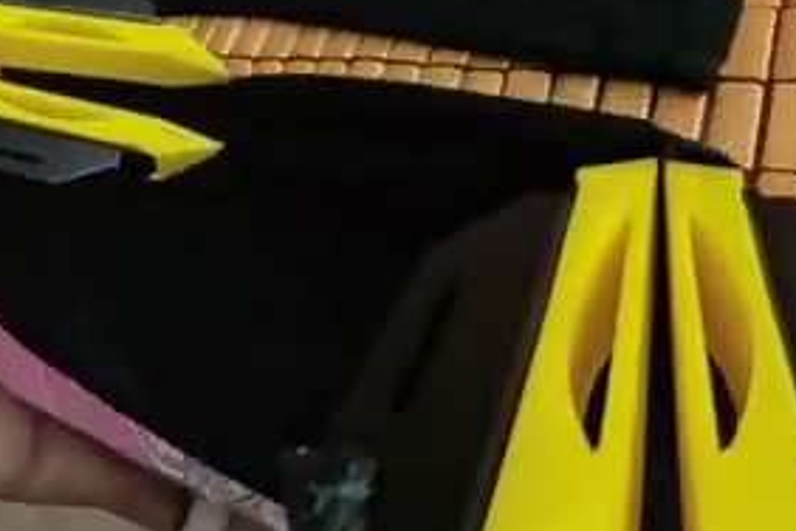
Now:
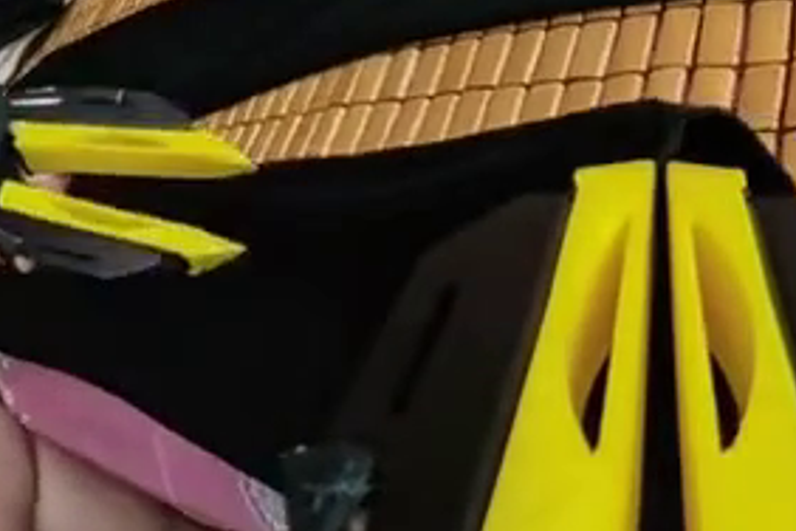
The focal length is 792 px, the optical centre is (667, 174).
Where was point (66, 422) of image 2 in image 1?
out of view
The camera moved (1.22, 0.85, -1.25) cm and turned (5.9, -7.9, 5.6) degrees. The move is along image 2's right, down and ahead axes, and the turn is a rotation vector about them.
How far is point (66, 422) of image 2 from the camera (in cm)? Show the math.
Same point in image 1: out of view, so can't triangulate
Estimated depth ≈ 44.6 cm
